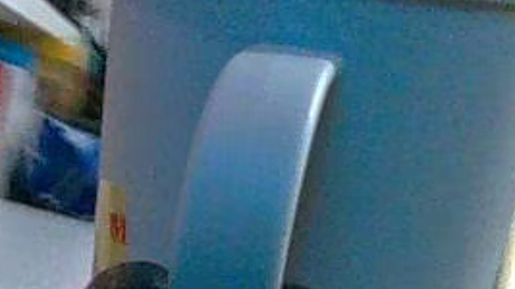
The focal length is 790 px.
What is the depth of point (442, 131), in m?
0.108
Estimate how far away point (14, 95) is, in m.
1.169
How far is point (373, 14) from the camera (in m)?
0.101
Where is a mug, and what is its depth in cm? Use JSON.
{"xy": [292, 83], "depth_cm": 9.3}
